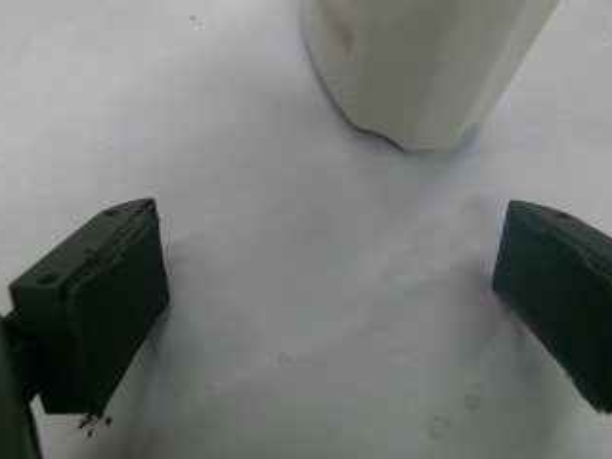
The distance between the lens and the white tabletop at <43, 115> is 12.3 cm.
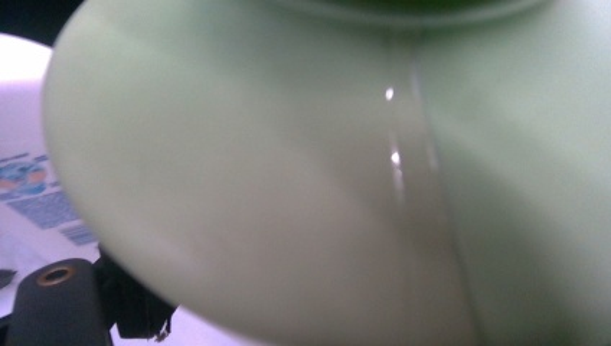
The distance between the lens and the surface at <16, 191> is 19.6 cm.
